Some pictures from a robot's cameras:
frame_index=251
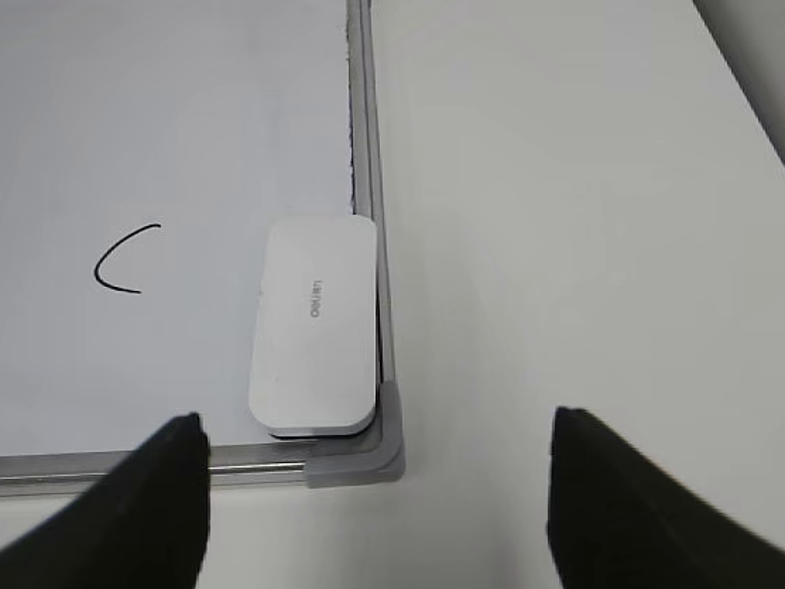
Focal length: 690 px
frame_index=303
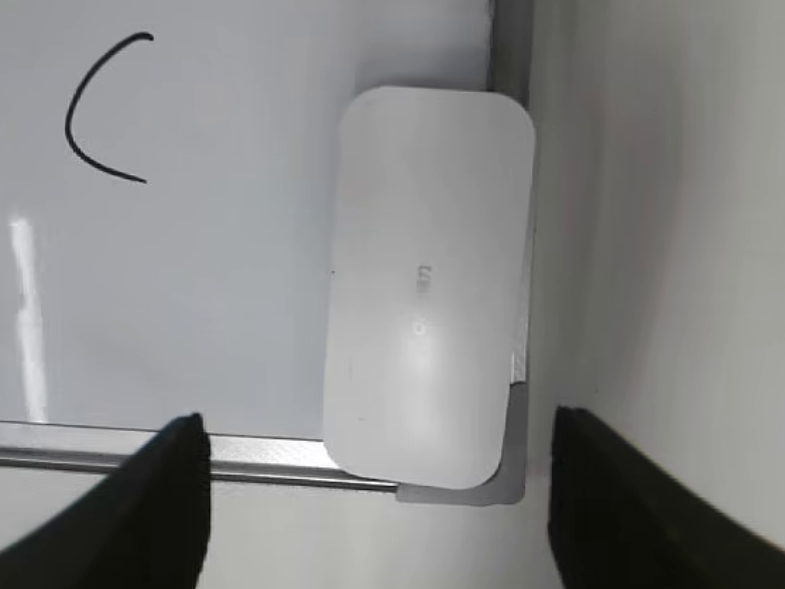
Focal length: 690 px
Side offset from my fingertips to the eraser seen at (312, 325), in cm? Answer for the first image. Relative to the jaws, the side-to-side position of the eraser seen at (312, 325) is 2.9cm left.
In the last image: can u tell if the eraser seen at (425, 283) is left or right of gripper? To bring the tool in line with the eraser seen at (425, 283), nudge it right.
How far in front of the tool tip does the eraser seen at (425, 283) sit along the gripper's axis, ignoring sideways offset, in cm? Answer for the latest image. The forward distance from the fingertips along the approach axis to the eraser seen at (425, 283) is 11.7cm.
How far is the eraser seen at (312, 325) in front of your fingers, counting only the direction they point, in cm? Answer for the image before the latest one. Measured along the approach axis, the fingertips are short of the eraser seen at (312, 325) by 22.1cm.
